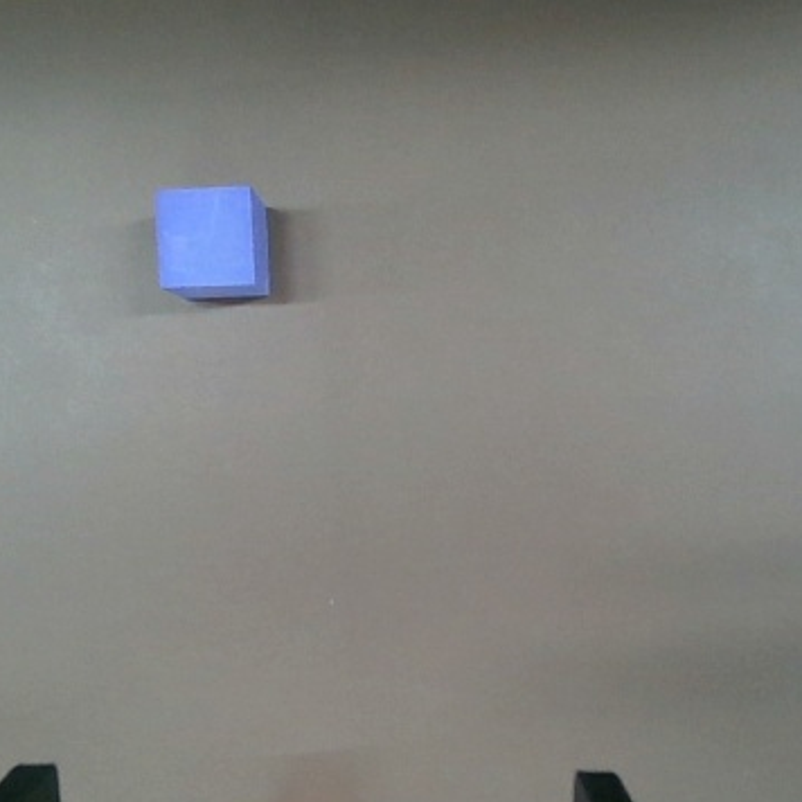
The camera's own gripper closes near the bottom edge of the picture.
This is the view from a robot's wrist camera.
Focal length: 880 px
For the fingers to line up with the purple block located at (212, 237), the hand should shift 0.09 m to the left.
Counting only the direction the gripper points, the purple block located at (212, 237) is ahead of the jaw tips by 0.39 m.
